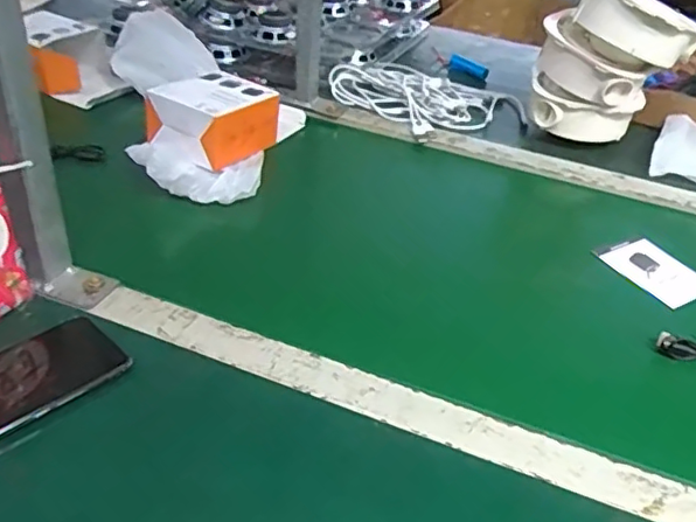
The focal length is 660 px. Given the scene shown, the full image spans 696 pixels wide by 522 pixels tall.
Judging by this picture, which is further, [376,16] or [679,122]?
[376,16]

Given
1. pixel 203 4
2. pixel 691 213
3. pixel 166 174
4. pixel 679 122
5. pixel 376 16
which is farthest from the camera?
pixel 376 16

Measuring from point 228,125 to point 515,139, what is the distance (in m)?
0.395

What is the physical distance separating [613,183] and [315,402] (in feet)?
1.625

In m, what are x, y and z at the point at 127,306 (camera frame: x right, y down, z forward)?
(-0.180, 0.038, 0.553)

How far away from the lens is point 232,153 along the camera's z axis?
2.454 ft

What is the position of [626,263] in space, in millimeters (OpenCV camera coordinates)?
(279, 2, 648)

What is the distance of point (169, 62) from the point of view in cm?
91.3

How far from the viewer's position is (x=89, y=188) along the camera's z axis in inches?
28.13

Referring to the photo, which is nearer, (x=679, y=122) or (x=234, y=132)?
(x=234, y=132)

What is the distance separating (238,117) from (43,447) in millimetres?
411

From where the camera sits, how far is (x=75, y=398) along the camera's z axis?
46.2 cm

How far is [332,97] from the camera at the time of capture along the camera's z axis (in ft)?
3.033

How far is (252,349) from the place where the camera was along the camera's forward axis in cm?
51.6

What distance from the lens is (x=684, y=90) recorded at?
3.008ft

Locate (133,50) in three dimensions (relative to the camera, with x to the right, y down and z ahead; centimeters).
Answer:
(-28.1, -27.7, 89.5)

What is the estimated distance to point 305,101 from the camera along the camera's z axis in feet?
2.869

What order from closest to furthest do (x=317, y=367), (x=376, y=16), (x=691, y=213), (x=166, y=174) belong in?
(x=317, y=367)
(x=166, y=174)
(x=691, y=213)
(x=376, y=16)

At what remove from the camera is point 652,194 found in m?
0.762

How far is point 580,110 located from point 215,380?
556 millimetres

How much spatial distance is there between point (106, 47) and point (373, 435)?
74.6 cm

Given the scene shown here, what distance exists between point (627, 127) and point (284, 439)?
24.80 inches

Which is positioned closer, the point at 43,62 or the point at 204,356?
the point at 204,356
